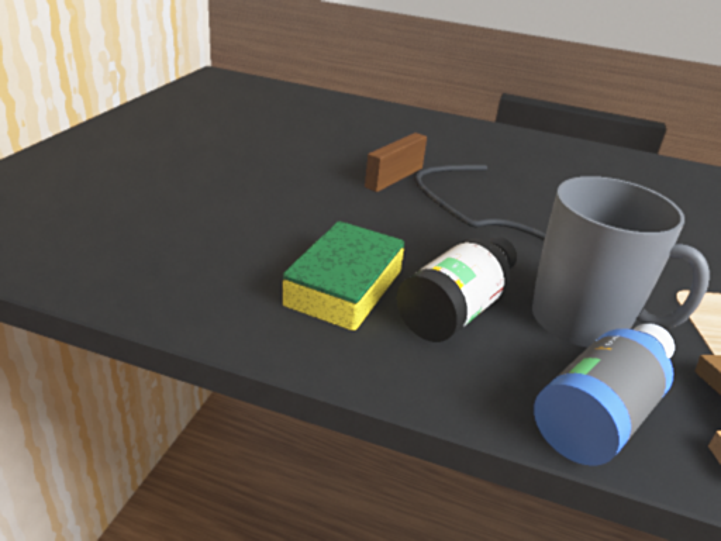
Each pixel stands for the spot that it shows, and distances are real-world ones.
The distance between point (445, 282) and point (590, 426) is 5.3 in.
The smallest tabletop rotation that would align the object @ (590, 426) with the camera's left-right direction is 46°.
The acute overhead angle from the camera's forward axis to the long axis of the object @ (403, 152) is 34°.
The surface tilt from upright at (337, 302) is 1°.
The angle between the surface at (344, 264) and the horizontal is 0°.
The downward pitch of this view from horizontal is 33°.
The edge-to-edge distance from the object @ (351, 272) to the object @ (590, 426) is 5.6 in.
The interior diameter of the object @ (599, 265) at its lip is 3.3 in.
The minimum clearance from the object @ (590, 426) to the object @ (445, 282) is 3.0 in.
